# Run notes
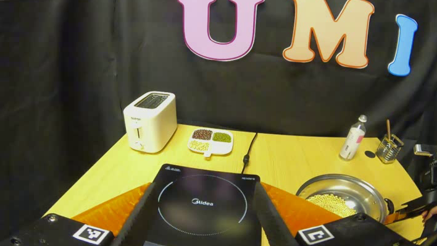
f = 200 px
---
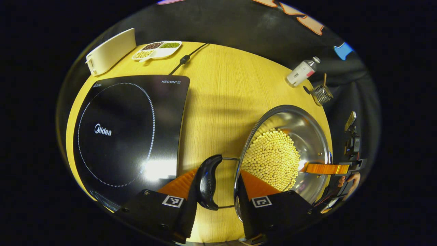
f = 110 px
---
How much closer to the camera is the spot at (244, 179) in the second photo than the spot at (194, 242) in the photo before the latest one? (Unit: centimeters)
20.1 centimeters
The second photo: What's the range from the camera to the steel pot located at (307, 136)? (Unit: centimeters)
roughly 20.0 centimeters
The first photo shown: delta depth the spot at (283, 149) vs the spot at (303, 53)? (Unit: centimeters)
roughly 10.0 centimeters
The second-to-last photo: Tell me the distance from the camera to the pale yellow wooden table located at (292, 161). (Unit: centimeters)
roughly 63.1 centimeters
